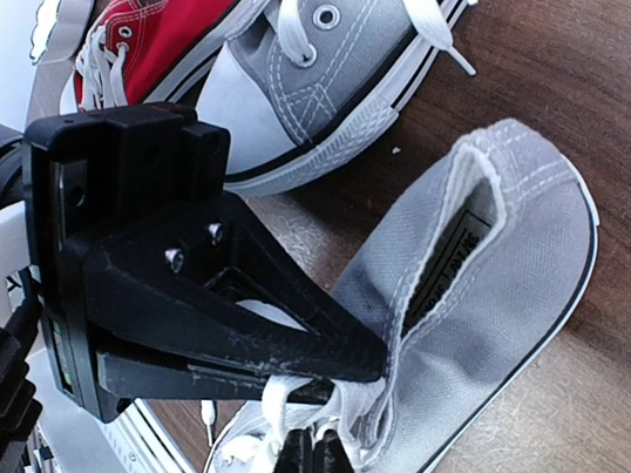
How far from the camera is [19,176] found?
111mm

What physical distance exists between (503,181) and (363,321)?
0.190ft

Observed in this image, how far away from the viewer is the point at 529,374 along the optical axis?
129 mm

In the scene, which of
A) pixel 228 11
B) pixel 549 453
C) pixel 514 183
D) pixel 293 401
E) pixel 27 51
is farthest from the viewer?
pixel 27 51

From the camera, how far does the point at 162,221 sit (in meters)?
0.11

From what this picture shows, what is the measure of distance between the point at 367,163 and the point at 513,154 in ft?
0.30

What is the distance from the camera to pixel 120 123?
92 mm

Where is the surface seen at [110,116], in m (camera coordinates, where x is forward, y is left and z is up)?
(0.096, 0.056, 0.033)

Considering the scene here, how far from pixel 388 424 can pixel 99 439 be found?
0.44 meters

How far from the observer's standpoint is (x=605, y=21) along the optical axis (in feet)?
0.34

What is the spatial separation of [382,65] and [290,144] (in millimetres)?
46

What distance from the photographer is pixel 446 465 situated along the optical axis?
0.491 ft

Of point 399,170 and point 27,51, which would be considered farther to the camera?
point 27,51

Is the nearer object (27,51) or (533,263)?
(533,263)

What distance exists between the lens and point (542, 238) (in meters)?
0.09

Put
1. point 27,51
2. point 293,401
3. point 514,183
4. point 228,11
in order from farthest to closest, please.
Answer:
point 27,51 → point 228,11 → point 293,401 → point 514,183

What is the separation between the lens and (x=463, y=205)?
9.4 centimetres

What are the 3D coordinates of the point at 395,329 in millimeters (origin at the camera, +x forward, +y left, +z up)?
(108, -22, -26)

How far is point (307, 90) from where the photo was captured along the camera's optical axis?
13.4 centimetres

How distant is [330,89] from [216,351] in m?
0.09

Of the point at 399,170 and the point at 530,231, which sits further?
the point at 399,170

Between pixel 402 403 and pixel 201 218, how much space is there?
0.09 metres

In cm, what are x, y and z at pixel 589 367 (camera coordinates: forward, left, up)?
(11.6, -10.0, -4.8)
